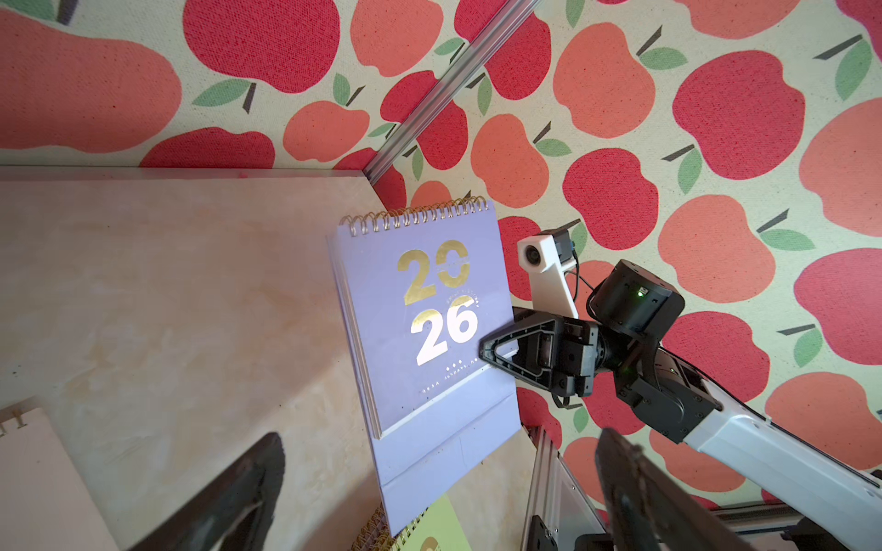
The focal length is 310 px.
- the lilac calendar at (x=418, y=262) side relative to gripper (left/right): Left.
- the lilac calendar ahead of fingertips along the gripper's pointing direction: 5 inches.
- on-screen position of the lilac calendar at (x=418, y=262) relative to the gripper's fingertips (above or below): Above.
